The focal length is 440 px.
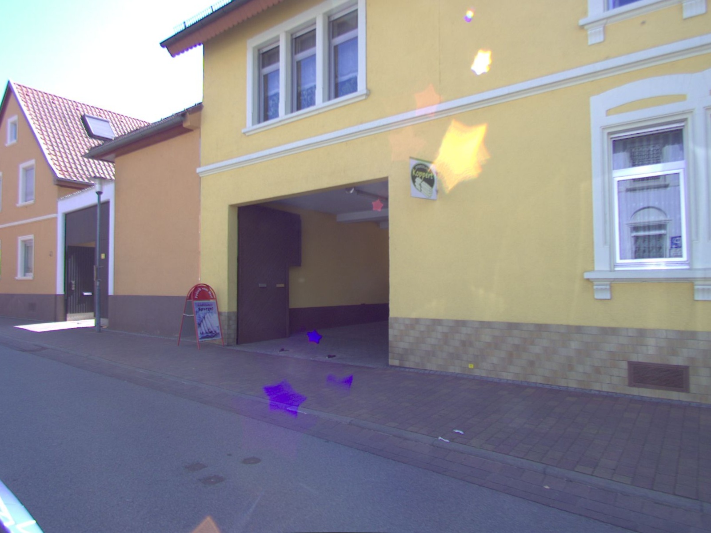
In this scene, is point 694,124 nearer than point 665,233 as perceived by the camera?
Yes

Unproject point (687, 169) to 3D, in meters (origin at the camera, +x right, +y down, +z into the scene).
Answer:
(4.27, -1.22, 5.86)

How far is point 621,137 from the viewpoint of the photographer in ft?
20.5

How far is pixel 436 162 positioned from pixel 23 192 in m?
19.5

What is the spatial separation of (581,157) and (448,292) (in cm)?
263

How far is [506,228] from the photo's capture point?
6645 mm

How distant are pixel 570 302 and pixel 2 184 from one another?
937 inches

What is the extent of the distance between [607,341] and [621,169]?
2.23 meters

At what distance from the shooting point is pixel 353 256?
49.3ft

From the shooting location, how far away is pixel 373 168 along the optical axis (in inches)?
315

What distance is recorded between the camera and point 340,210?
557 inches

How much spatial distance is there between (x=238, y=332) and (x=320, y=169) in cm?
442

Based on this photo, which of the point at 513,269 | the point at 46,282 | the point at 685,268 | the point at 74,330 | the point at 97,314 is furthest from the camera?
the point at 46,282

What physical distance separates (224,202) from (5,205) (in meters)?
15.6

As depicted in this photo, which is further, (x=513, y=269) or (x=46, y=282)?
(x=46, y=282)

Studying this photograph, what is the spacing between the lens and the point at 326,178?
28.2 feet

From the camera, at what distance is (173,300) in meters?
11.4

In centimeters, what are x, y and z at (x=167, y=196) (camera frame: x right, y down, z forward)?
(-507, -184, 1176)

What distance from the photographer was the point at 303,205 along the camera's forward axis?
13.1 m

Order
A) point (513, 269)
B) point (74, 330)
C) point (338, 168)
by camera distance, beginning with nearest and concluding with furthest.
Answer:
point (513, 269) < point (338, 168) < point (74, 330)

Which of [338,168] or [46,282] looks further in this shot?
[46,282]

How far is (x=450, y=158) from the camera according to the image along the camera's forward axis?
7.20 meters

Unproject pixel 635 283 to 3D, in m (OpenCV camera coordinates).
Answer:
(3.53, 0.21, 5.72)
